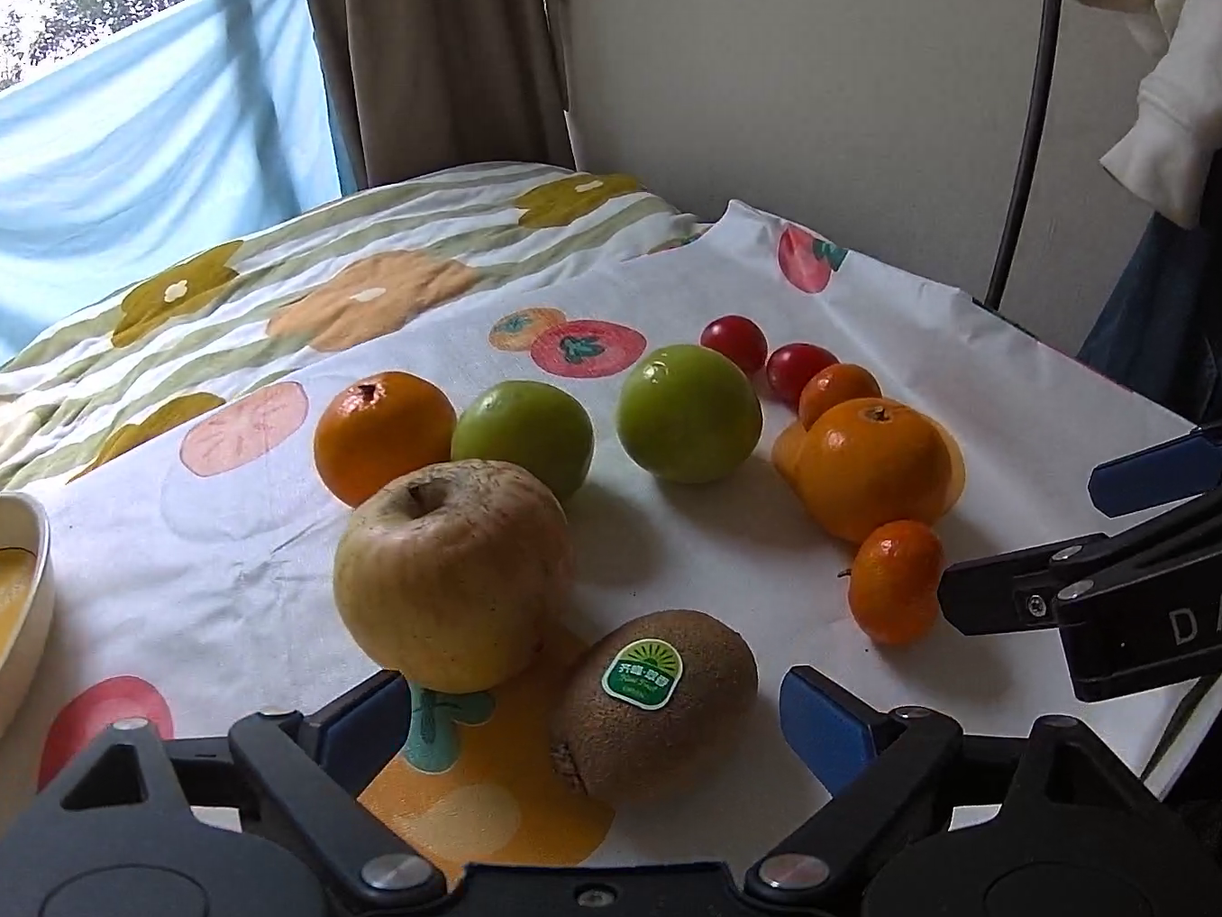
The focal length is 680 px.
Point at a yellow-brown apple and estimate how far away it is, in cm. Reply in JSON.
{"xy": [451, 571], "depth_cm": 16.6}
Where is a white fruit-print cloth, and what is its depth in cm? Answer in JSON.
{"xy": [922, 324], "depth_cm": 27.3}
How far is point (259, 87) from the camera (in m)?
1.123
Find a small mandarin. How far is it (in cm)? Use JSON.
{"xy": [895, 578], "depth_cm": 18.5}
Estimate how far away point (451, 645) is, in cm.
17.0
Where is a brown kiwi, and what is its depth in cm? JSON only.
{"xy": [653, 717], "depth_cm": 15.6}
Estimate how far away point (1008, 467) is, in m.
0.241
